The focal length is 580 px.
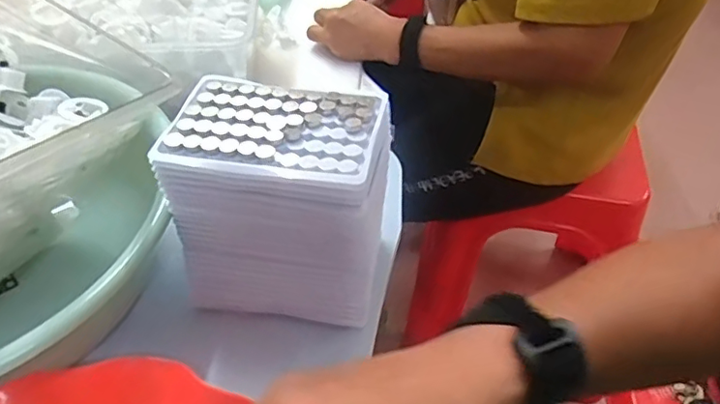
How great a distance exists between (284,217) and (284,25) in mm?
527

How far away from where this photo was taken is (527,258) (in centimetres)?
142.8

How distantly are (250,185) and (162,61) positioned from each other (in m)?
0.263

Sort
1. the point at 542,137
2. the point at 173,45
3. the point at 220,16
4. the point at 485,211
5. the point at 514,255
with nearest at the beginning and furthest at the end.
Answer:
the point at 173,45 → the point at 220,16 → the point at 542,137 → the point at 485,211 → the point at 514,255

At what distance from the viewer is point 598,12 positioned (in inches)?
22.71

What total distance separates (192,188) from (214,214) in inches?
0.90

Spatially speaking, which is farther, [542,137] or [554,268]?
[554,268]

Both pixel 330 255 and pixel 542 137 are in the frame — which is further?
pixel 542 137

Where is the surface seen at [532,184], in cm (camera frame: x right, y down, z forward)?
(23.9, -2.5, 80.5)

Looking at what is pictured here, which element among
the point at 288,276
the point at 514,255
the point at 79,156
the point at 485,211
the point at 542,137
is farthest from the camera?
the point at 514,255

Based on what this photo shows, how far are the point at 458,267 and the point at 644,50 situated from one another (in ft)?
1.417

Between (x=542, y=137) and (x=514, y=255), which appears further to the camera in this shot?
(x=514, y=255)

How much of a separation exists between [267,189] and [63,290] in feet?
0.741

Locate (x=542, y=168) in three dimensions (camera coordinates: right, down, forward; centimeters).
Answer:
(24.9, -4.6, 79.3)

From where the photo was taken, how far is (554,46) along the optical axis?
0.623 meters

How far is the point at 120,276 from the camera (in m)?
0.347

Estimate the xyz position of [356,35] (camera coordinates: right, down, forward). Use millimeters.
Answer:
(-4, -215, 750)

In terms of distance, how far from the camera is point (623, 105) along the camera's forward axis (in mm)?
771

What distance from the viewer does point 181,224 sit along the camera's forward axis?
378mm

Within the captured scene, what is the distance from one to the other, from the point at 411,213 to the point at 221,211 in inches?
21.04

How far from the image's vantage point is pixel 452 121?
0.805 metres

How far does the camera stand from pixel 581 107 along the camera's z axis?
0.748 meters

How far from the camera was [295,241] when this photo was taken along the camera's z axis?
37.1cm
